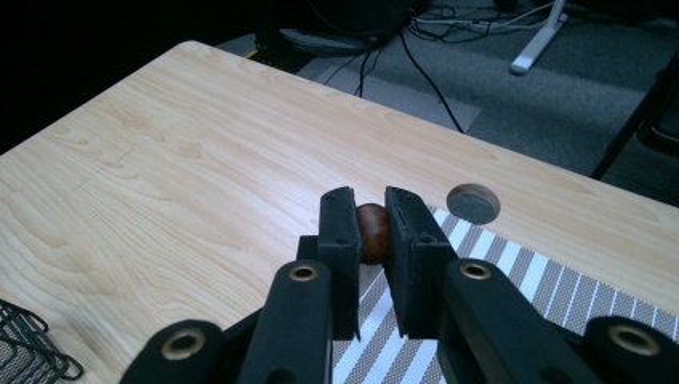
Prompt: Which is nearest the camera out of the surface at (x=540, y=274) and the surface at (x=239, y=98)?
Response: the surface at (x=540, y=274)

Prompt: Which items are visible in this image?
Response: In view are a black gripper, a rounded brown object, a wooden table with a round hole, a striped mat, a black mesh item, cables and a carpeted floor.

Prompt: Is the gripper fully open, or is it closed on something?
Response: Closed on an object.

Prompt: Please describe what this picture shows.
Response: A black two-fingered gripper holds a rounded brown object above a light wooden table on which a grey and white striped mat lies, with cables on the carpeted floor beyond.

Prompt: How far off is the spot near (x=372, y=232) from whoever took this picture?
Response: 9.8 centimeters

